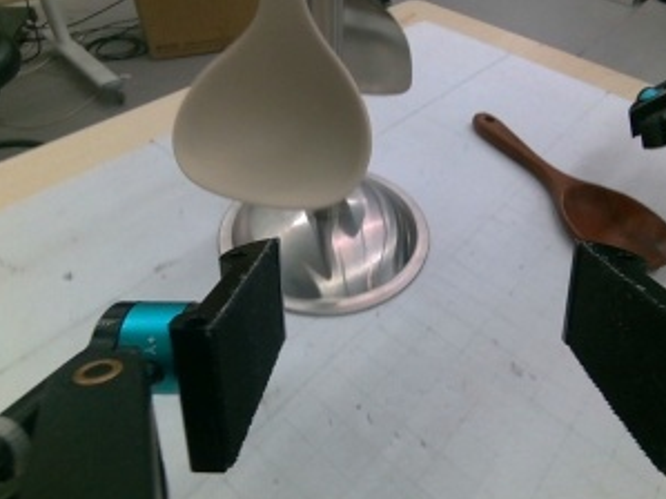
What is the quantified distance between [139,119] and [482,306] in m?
0.341

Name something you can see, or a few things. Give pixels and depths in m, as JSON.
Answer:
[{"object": "cream spoon", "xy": [275, 116], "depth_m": 0.203}]

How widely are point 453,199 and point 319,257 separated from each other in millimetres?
124

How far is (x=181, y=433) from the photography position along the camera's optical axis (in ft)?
0.831

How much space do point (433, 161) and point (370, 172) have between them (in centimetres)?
5.7

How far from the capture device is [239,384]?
0.081m

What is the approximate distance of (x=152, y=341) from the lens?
79 millimetres

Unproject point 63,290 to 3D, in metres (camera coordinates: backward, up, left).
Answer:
(-0.314, -0.025, 0.165)

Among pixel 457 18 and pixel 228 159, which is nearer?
pixel 228 159

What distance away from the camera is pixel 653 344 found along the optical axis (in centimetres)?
7.1

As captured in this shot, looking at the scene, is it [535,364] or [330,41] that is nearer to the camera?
[330,41]

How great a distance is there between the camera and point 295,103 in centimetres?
20.0

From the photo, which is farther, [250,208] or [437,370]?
[250,208]

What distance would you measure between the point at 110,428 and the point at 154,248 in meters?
0.298

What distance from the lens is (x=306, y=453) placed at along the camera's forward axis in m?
0.244

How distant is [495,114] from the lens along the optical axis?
0.465m

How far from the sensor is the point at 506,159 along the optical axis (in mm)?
416

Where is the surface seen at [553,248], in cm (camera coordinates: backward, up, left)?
(-34.2, 0.1, -16.3)
